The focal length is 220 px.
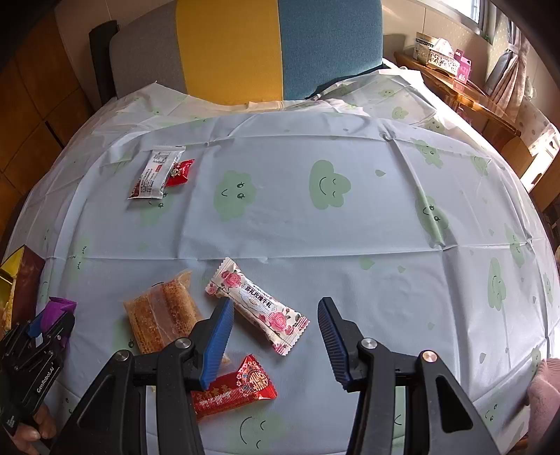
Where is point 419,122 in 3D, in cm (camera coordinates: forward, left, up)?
(35.7, -33.6, 28.5)

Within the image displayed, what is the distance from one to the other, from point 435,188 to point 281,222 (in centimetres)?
20.1

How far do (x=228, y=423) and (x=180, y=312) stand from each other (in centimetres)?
9.5

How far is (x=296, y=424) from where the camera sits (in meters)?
0.116

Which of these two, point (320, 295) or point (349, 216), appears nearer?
point (320, 295)

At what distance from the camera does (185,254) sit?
0.612ft

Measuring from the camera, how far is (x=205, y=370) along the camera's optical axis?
66mm

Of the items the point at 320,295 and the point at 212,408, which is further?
the point at 320,295

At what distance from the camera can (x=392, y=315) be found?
0.150 m

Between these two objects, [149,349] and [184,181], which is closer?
[149,349]

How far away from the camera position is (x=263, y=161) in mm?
236

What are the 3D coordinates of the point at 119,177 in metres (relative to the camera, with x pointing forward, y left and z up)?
(0.245, 0.228, 0.098)

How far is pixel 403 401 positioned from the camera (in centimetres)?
11.3

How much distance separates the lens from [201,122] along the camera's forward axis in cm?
29.2

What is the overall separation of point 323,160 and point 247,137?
4.18 inches

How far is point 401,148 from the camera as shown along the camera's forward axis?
0.239 m

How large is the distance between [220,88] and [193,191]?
0.679 m
